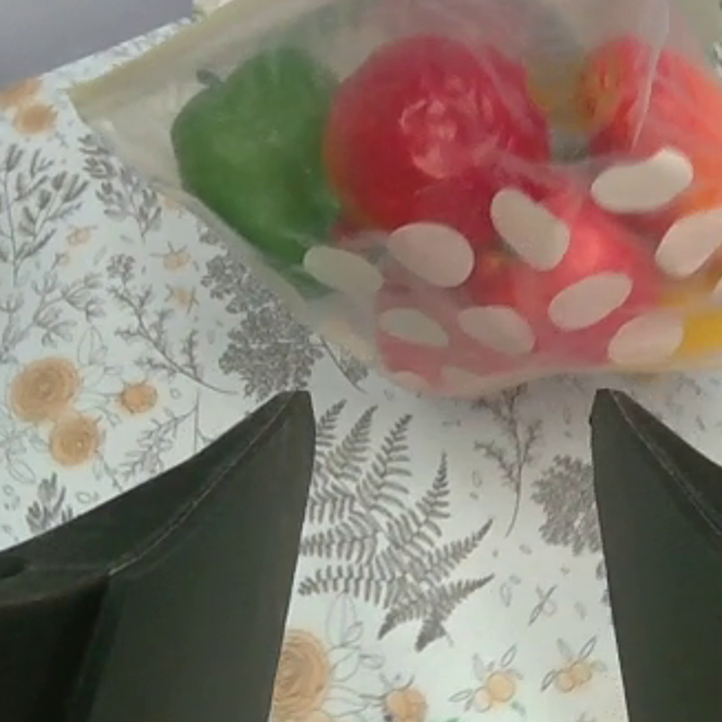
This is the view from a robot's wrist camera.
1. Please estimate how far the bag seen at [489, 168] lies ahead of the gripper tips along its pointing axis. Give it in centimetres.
10.2
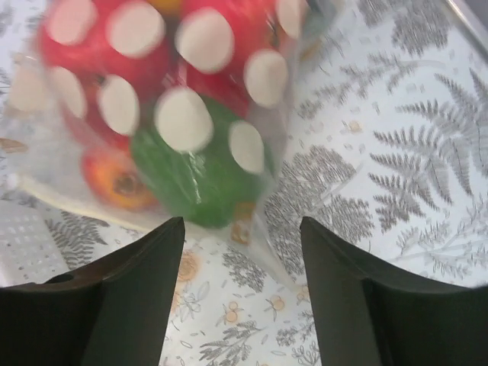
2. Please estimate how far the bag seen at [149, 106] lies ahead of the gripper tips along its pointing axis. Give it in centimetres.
5.0
